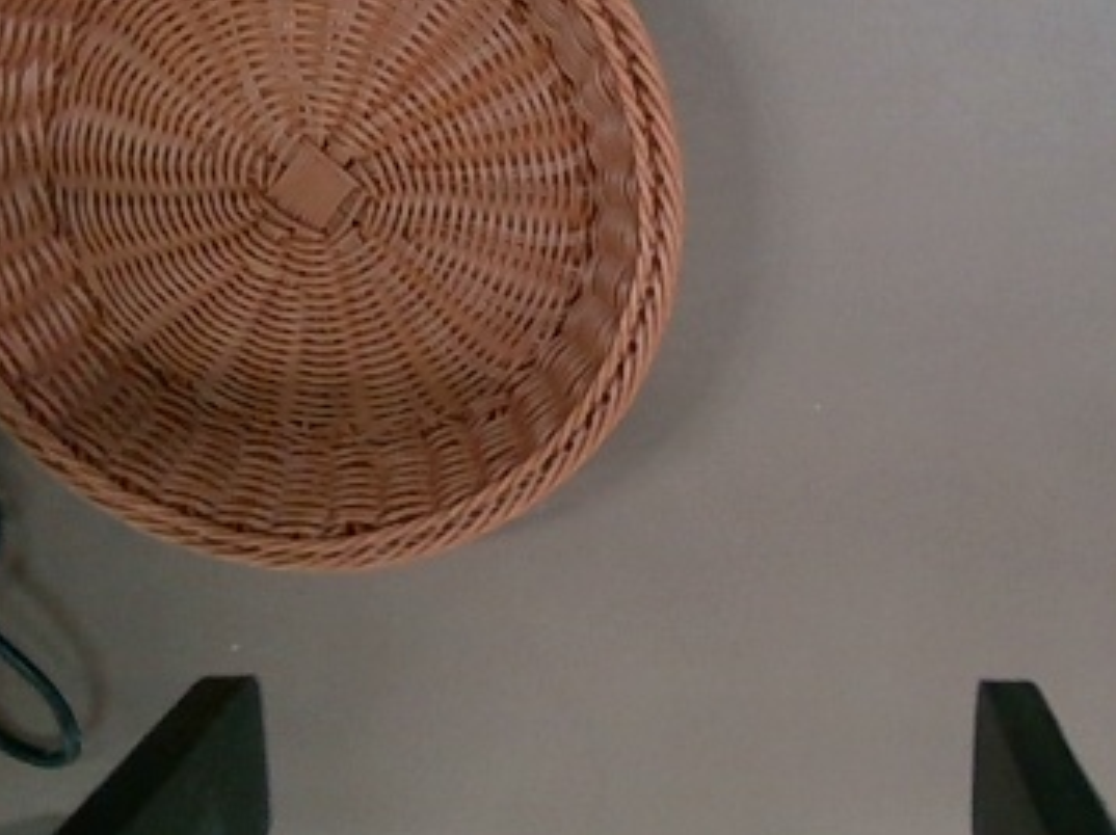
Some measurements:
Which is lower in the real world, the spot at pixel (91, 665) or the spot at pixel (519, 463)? The spot at pixel (91, 665)
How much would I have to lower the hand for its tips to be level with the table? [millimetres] Approximately 350 mm
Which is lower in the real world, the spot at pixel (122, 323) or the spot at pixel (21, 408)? The spot at pixel (122, 323)
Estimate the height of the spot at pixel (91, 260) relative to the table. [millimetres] Approximately 15 mm
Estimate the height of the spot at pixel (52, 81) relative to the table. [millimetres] Approximately 19 mm
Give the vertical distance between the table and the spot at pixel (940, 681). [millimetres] Approximately 0 mm
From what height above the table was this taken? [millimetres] Approximately 496 mm
